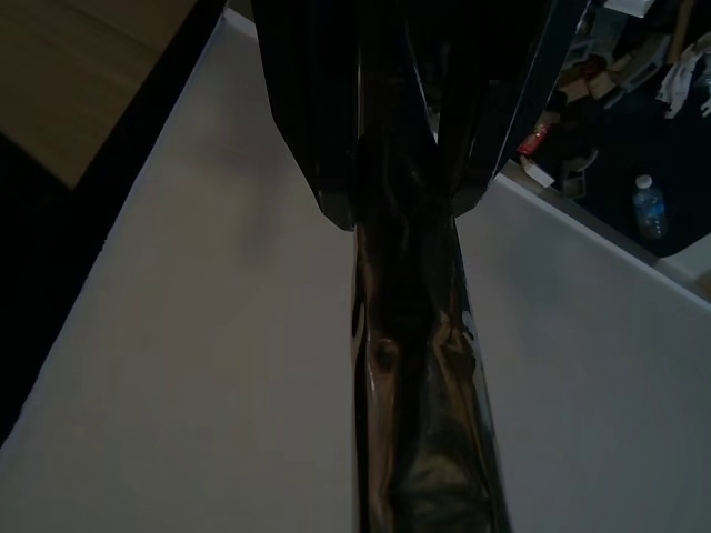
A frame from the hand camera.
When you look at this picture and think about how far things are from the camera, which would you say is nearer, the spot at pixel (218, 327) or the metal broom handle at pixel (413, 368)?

It's the metal broom handle at pixel (413, 368).

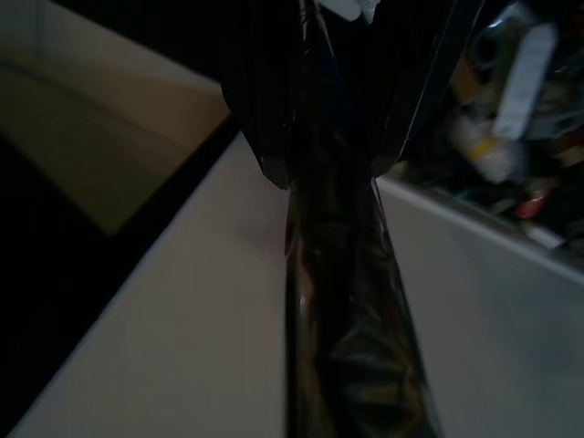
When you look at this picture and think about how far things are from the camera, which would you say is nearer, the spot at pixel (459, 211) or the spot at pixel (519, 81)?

It's the spot at pixel (519, 81).

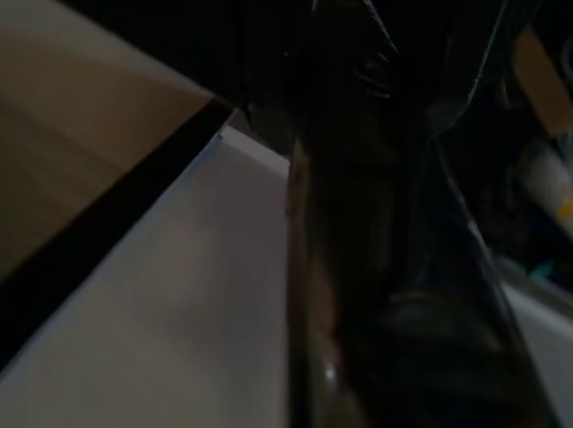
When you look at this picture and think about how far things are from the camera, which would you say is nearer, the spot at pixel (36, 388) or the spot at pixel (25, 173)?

It's the spot at pixel (36, 388).

